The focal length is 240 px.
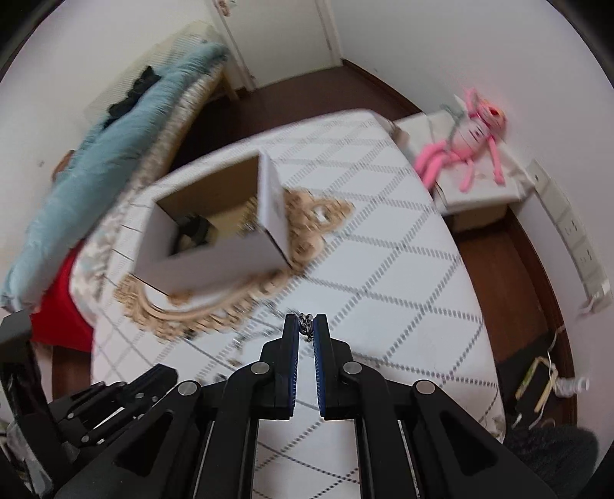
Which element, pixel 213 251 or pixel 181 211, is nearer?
pixel 213 251

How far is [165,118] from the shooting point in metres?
0.66

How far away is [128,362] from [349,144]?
45.4 centimetres

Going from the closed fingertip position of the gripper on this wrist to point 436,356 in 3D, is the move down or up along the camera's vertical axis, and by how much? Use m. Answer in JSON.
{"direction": "down", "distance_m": 0.045}

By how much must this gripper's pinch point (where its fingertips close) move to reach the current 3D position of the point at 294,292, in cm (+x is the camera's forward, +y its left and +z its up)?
(10.3, 1.2, 0.5)

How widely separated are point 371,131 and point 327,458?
421 millimetres

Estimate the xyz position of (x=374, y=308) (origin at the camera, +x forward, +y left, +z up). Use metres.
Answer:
(0.204, -0.062, -0.043)

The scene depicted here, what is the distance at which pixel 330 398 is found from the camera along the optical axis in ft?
0.22

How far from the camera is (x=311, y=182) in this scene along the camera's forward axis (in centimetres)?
30.0

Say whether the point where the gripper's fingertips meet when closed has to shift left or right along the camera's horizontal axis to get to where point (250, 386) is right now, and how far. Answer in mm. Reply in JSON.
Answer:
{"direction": "left", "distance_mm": 19}

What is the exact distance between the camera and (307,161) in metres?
0.32

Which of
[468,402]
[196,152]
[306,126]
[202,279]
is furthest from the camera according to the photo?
[196,152]

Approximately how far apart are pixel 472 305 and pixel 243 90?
7.755ft

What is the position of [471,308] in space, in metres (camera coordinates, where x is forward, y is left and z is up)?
(0.176, -0.153, -0.044)

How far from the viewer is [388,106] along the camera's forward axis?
1111mm

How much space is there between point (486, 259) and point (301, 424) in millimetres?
723

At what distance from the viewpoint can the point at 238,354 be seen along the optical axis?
21.5 centimetres

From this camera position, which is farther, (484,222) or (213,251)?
(484,222)

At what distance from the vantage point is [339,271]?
0.757 feet

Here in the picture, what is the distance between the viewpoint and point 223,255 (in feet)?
0.70

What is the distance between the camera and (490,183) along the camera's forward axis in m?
0.49

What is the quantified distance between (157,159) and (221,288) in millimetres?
612

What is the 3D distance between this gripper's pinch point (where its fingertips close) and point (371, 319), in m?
0.09

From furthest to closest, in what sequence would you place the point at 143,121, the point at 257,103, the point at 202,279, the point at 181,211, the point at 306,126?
the point at 257,103 → the point at 143,121 → the point at 306,126 → the point at 181,211 → the point at 202,279

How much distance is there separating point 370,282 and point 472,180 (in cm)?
56.2

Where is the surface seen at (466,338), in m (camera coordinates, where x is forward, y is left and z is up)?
(0.166, -0.142, -0.069)

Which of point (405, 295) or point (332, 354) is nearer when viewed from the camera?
point (332, 354)
